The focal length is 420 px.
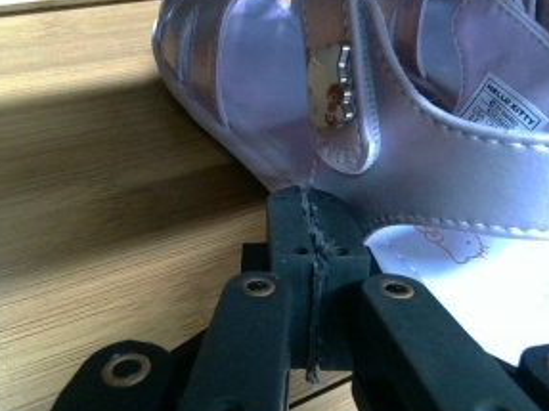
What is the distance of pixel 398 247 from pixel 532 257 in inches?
1.47

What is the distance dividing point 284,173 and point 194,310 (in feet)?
0.146

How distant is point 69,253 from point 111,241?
0.011 metres

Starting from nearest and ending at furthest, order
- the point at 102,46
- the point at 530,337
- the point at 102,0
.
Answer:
the point at 530,337, the point at 102,46, the point at 102,0

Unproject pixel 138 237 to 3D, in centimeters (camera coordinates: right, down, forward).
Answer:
(-3.9, 0.9, 11.9)

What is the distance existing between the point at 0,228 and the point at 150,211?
41 mm

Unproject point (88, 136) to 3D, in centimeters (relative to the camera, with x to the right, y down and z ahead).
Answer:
(-6.3, -2.3, 13.9)

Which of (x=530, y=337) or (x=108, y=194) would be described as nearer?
(x=530, y=337)

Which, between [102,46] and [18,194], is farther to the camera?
[102,46]

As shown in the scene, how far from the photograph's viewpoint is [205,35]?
0.394 feet

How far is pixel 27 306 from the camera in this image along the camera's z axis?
10.3 centimetres

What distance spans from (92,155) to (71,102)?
2.9 cm

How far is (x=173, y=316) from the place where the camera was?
0.347 ft

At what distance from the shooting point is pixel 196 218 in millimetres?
125

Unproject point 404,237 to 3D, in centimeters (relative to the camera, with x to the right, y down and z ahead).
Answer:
(3.4, 0.8, 10.8)

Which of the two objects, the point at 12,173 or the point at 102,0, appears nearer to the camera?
the point at 12,173

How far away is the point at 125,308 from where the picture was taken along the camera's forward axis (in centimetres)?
10.6

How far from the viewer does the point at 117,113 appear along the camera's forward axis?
0.148 meters

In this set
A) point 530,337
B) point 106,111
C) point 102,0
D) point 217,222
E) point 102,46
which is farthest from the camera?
point 102,0

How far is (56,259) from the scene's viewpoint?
0.112 m

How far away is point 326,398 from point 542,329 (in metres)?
0.058

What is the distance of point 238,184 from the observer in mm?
136

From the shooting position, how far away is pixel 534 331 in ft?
0.343
